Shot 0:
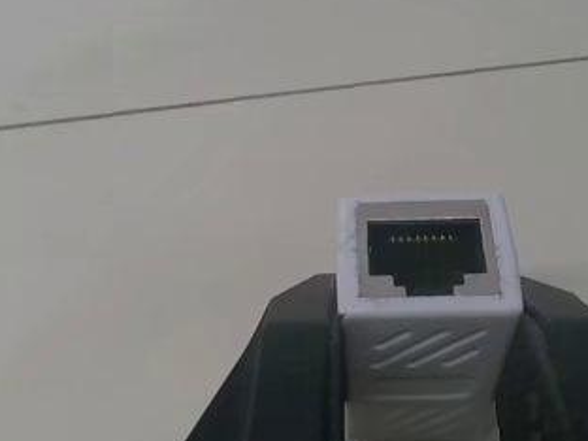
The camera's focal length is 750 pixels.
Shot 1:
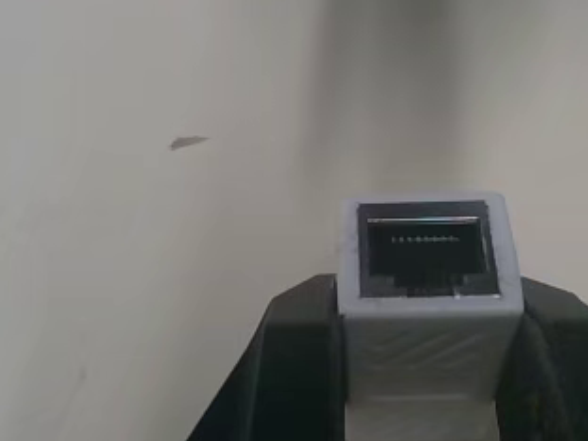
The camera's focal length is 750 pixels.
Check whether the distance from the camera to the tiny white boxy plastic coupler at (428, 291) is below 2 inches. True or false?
false

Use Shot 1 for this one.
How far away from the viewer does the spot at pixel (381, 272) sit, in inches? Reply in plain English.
From where the picture was taken, the spot at pixel (381, 272) is about 3.3 inches away.

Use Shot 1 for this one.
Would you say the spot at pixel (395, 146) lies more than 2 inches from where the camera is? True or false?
true

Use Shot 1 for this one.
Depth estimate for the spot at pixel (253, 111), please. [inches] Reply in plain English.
The distance between the camera and the spot at pixel (253, 111) comes out to 5.6 inches.

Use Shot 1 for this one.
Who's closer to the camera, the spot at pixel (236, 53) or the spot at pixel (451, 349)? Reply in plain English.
From the camera's viewpoint, the closer of the spot at pixel (236, 53) and the spot at pixel (451, 349) is the spot at pixel (451, 349).

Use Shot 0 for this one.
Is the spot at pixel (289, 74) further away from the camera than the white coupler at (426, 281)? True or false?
true

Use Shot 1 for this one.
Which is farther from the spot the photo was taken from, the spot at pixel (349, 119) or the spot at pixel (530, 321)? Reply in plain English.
Between the spot at pixel (530, 321) and the spot at pixel (349, 119), the one that lies farther from the camera is the spot at pixel (349, 119).

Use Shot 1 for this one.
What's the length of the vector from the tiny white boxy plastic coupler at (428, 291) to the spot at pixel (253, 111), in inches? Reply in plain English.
The actual distance between the tiny white boxy plastic coupler at (428, 291) and the spot at pixel (253, 111) is close to 2.8 inches.

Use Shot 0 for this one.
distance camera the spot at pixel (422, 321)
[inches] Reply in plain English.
The spot at pixel (422, 321) appears at a camera distance of 3.1 inches.

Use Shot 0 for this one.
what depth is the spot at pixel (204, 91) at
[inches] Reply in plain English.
The spot at pixel (204, 91) appears at a camera distance of 6.6 inches.

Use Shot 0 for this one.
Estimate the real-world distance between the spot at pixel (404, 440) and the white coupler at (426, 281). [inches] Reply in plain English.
From the spot at pixel (404, 440) to the white coupler at (426, 281) it is 1.1 inches.

